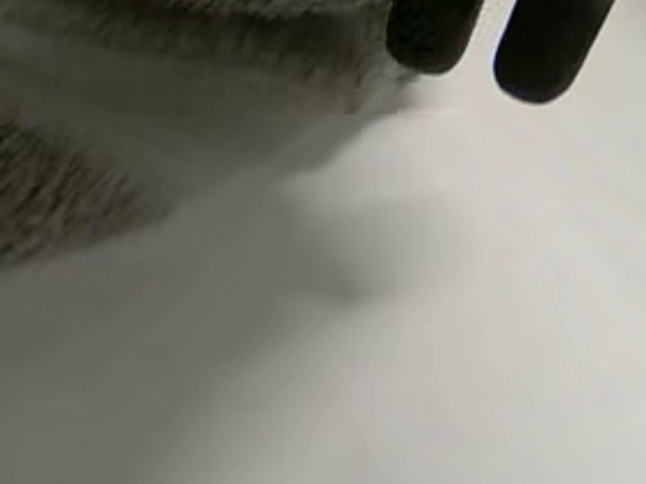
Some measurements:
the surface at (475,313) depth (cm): 24
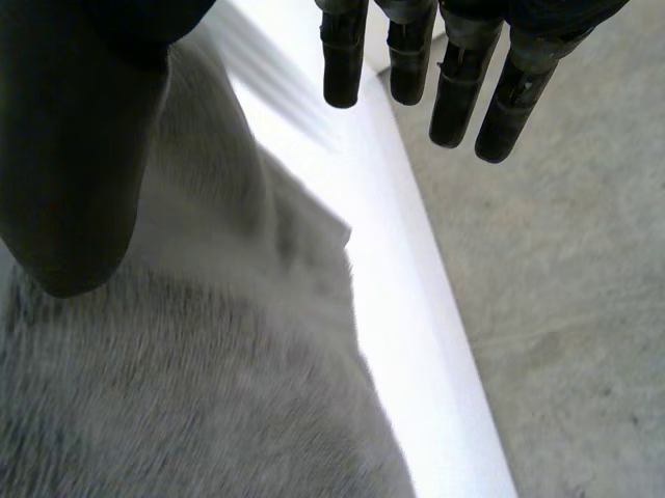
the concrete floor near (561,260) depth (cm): 59
